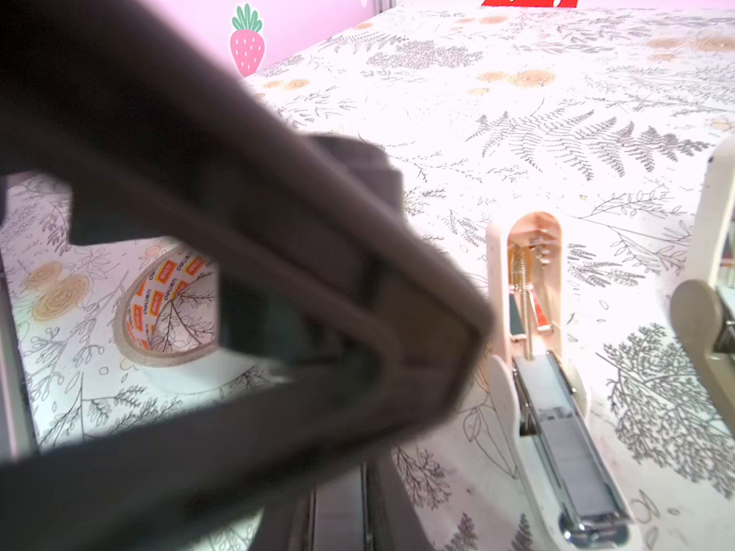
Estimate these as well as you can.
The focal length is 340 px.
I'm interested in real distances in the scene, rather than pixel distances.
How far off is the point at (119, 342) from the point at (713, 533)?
24.1 cm.
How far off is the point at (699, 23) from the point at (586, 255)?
39.3 cm.
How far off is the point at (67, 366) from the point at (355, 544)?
21.2 cm.
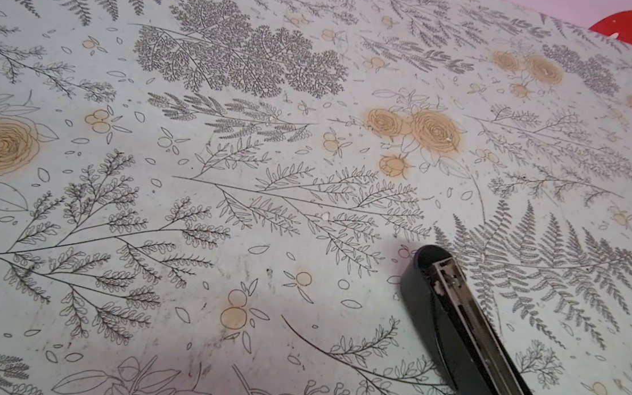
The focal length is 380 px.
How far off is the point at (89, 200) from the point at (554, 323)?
27.8 cm.
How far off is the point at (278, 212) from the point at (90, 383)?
12.2 cm.
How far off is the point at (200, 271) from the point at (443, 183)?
17.4 cm.
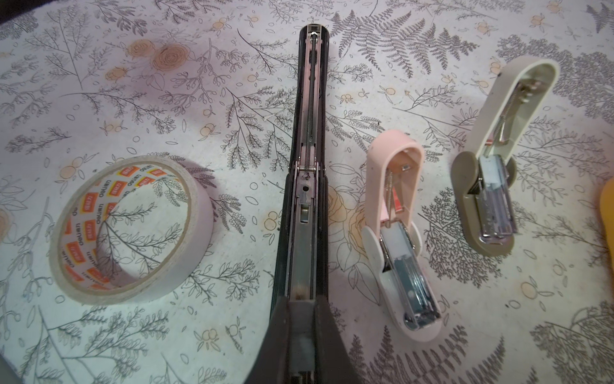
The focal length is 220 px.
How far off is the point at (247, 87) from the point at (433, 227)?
19.6 cm.
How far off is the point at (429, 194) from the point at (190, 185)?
17.2 cm.
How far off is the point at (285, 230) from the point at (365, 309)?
6.8 cm.
